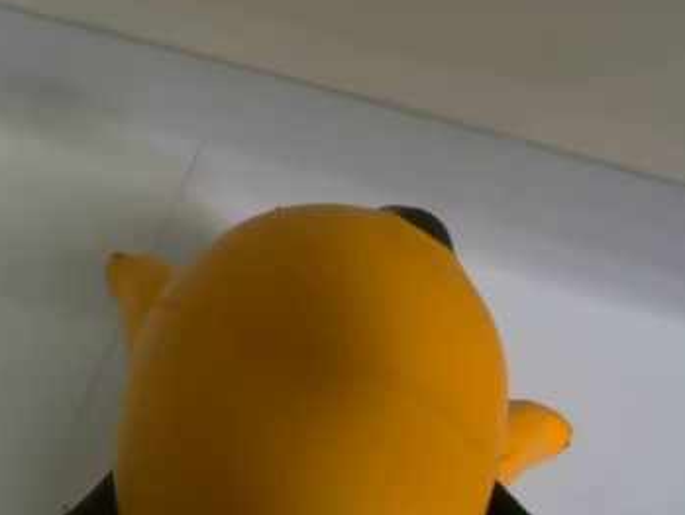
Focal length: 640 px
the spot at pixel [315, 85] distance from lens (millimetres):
253
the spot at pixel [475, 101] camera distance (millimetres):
245
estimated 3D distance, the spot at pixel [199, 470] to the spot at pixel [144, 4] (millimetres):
219
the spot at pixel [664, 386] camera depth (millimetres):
209
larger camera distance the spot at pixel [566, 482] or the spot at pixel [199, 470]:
spot at pixel [566, 482]
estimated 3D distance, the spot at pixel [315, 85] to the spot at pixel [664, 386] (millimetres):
160
